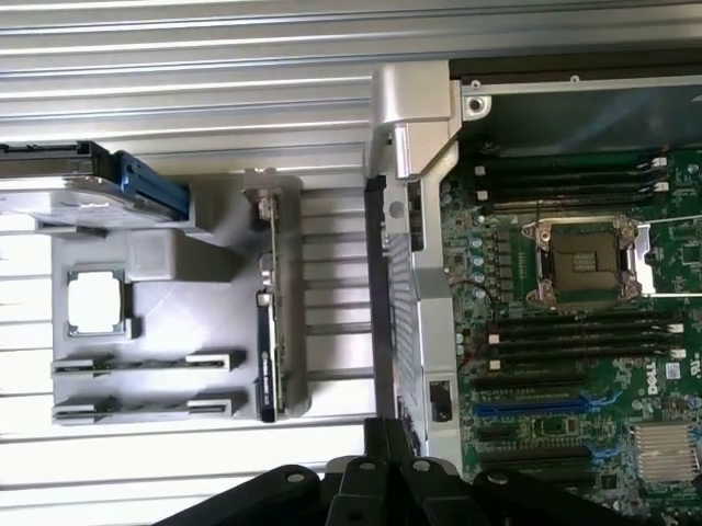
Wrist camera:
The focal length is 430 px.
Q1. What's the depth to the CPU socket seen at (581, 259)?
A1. 36.1 centimetres.

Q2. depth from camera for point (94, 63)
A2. 39.1 centimetres.

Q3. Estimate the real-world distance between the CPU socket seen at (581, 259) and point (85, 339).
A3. 42.4 centimetres.

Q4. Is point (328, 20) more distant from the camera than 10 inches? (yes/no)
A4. Yes.

